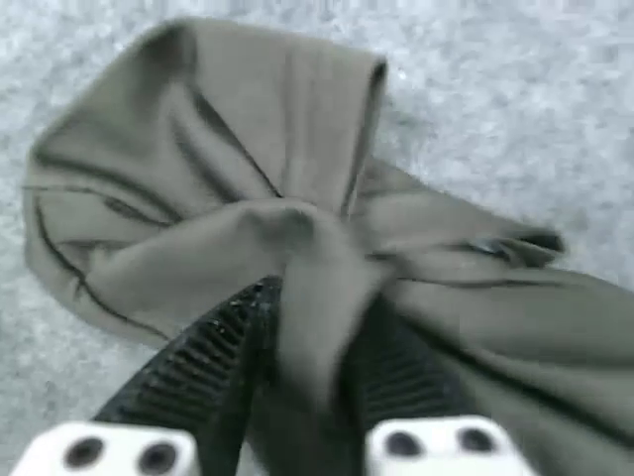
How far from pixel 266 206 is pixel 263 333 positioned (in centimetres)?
3.4

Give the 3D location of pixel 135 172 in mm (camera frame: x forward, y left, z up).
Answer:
(128, 50, 17)

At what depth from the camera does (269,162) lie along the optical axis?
12.6 cm

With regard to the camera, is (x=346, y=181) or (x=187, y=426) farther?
(x=346, y=181)

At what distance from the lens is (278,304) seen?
12.7cm

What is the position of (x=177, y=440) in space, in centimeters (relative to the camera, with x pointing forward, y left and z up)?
(7.3, 2.2, -3.4)

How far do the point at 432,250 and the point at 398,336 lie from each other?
30mm

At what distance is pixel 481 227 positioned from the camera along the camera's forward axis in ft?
0.411

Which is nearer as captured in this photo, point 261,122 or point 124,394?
point 124,394

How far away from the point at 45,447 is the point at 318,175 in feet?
0.278

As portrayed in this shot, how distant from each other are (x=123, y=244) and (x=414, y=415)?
0.302 feet

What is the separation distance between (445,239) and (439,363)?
39mm

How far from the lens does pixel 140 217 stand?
0.429 ft

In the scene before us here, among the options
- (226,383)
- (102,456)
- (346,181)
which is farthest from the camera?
(346,181)

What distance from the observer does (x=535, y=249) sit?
126 millimetres

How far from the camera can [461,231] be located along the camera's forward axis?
0.411 ft

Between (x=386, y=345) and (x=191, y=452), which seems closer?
(x=191, y=452)

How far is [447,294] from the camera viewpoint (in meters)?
0.126

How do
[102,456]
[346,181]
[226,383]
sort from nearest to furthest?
[102,456] → [226,383] → [346,181]

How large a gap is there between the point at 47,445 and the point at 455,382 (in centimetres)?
7.4

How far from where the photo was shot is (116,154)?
127 millimetres

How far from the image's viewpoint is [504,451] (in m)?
0.073

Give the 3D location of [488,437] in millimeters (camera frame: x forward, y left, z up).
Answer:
(75, -30, -35)
